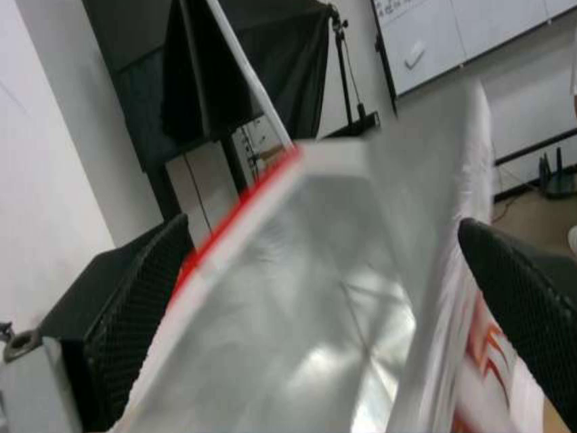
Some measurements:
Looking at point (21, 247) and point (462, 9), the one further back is point (462, 9).
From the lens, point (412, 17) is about 204 centimetres away.
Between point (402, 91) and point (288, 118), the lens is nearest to point (288, 118).
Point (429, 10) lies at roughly 200 centimetres from the camera.
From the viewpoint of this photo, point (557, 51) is 216 centimetres away.
